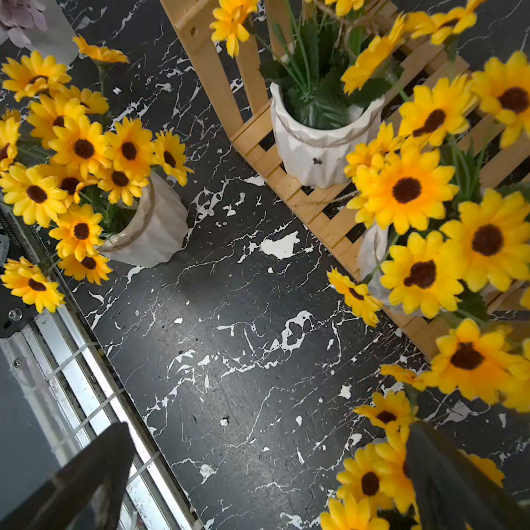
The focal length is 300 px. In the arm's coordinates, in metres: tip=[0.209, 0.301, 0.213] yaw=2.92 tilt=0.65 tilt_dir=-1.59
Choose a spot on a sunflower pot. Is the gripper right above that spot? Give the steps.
Sunflower pot: at (150, 240)
Going straight down, the gripper lands at: (301, 361)
Offset right in the image ≈ -0.136 m
Offset up in the image ≈ 0.105 m
Image right, in the arm's axes = (cos(yaw), sin(yaw)) = (cos(2.92), sin(2.92)) = (-0.976, 0.220)
Image up, in the arm's axes = (-sin(yaw), cos(yaw)) = (-0.220, -0.976)
Move = offset right * image right + offset up * image up = -0.136 * (-0.976, 0.220) + 0.105 * (-0.220, -0.976) = (0.110, -0.132) m
New position = tip + move = (0.209, 0.301) + (0.110, -0.132) = (0.319, 0.169) m
Distance to move = sqrt(0.110^2 + (-0.132)^2) = 0.172 m
Lined up (within 0.02 m)? 0.172 >= 0.02, so no
